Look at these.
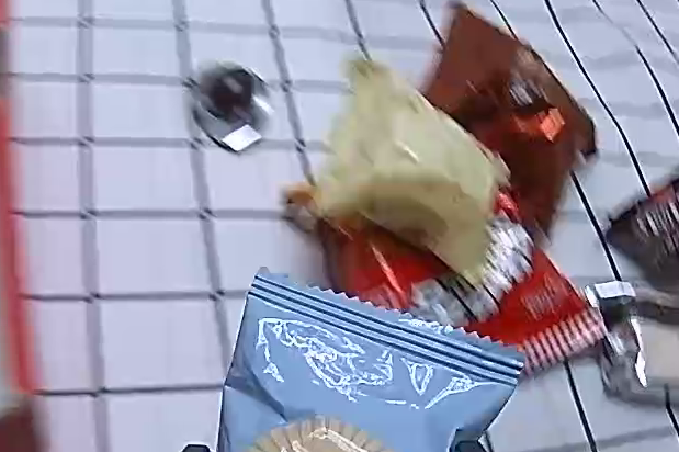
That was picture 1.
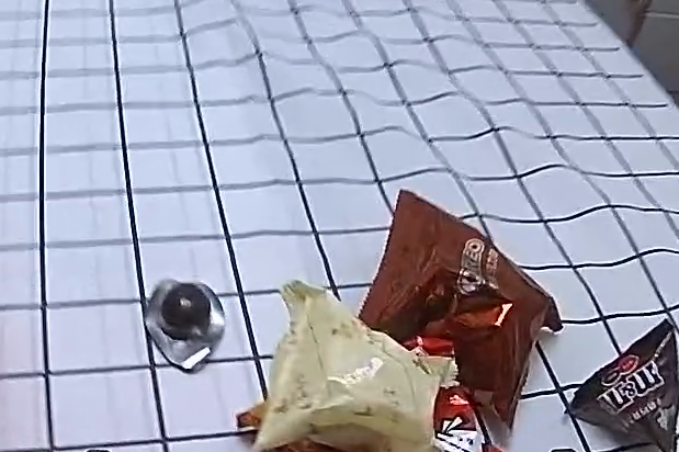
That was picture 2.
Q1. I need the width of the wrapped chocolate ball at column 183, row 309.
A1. around 4.1 centimeters

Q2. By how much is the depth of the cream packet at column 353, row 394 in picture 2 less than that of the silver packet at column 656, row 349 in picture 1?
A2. 4.5 centimeters

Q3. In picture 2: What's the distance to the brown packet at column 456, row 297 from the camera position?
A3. around 34.7 centimeters

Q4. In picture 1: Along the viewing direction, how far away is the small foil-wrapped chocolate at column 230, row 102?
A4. around 35.6 centimeters

